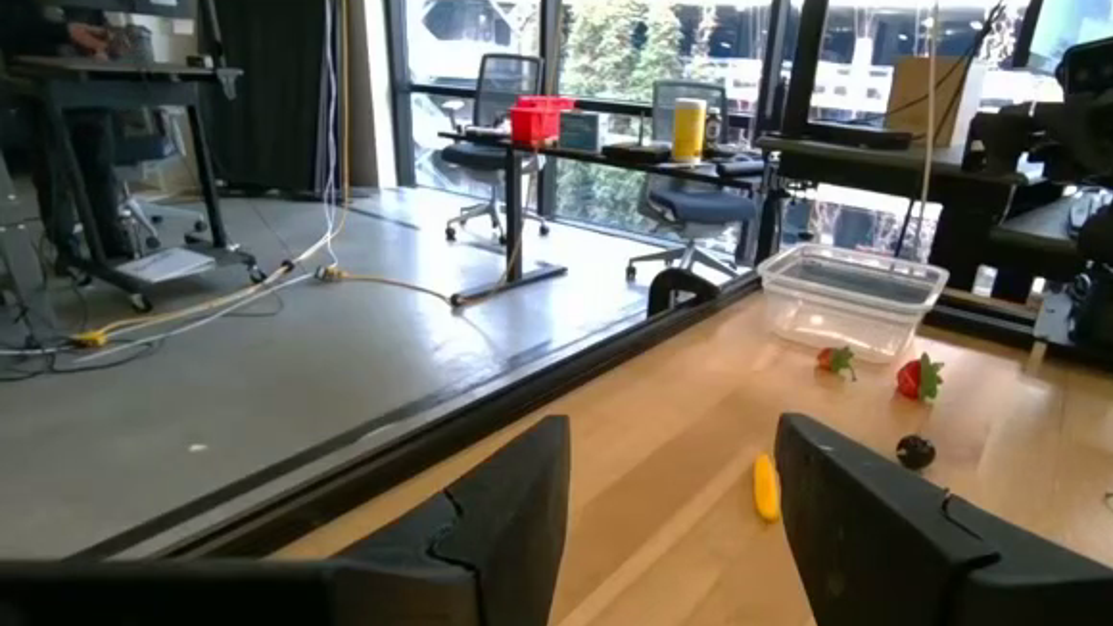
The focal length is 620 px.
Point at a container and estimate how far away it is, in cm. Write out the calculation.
Position in the image: (851, 296)
Opposite edges: (765, 285), (922, 318)
Span in pixels = √((922 - 765)² + (318 - 285)²) = 160 px
Physical span ≈ 14.7 cm
Distance from the camera = focal length × physical span / span in pixels = 620 × 14.7 / 160 = 57.0 cm
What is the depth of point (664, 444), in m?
0.45
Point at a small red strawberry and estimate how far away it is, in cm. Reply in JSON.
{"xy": [918, 379], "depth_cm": 54.3}
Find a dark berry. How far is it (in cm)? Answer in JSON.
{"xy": [914, 450], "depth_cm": 44.3}
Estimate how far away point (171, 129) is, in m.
3.30
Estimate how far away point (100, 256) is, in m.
2.79
